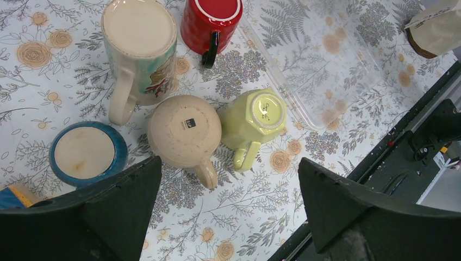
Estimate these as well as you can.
### Suppose the tall patterned mug at pixel (138, 24) got nudged directly toward the black handle. Would it move to the left or right in the image?
right

### If they were matching objects, which would take up more pixels in this wrist-camera shot, the tall patterned mug at pixel (138, 24) or the black handle?
the tall patterned mug

### Consider two statements: the tall patterned mug at pixel (138, 24) is to the right of the black handle, and the tall patterned mug at pixel (138, 24) is to the left of the black handle. Which statement fails, the first claim or the second claim?
the first claim

